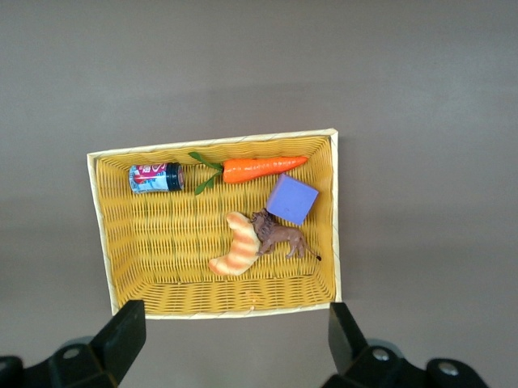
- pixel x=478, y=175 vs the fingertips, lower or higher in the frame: higher
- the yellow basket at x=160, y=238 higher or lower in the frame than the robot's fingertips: higher
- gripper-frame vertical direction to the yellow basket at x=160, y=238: down
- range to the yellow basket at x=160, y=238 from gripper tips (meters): 0.438
